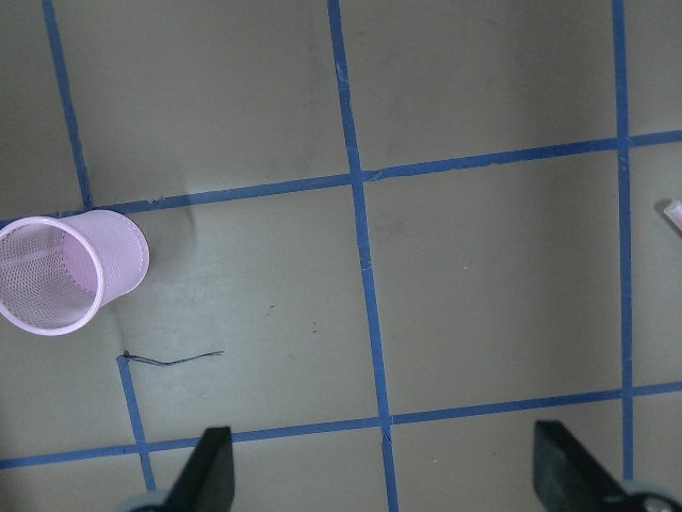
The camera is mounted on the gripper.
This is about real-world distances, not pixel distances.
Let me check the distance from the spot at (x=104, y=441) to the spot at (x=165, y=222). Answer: 23.4 centimetres
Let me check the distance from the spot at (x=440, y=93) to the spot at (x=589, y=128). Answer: 13.5 centimetres
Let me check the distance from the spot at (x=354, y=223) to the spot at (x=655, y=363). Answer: 32.1 centimetres
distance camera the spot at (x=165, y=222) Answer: 45.2 centimetres
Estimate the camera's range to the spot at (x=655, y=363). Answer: 47.3 centimetres
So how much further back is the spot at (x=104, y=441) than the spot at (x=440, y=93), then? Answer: 6.5 centimetres
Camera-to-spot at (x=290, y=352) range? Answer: 47.4 centimetres
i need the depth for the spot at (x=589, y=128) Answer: 43.3 centimetres
